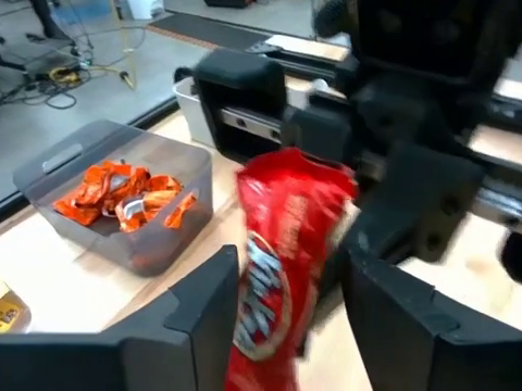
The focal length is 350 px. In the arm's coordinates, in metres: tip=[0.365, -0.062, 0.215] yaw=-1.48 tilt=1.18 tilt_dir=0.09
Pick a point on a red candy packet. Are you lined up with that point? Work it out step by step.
Red candy packet: pixel (290, 255)
Spot straight below the gripper: (291, 260)
Gap right in the picture ~ -0.001 m
Gap up in the picture ~ -0.007 m
Picture right, in the arm's axes = (cos(yaw), sin(yaw)) = (cos(-1.48), sin(-1.48)) = (0.091, -0.996)
Picture up, in the arm's axes = (-sin(yaw), cos(yaw)) = (0.996, 0.091)
Move = gap right * picture right + gap up * picture up = -0.001 * (0.091, -0.996) + (-0.007) * (0.996, 0.091) = (-0.007, 0.000) m
Target = tip + move = (0.365, -0.062) + (-0.007, 0.000) = (0.358, -0.062) m
Distance to move = sqrt((-0.007)**2 + 0.000**2) = 0.007 m
Lined up (within 0.02 m)? 0.007 < 0.02, so yes
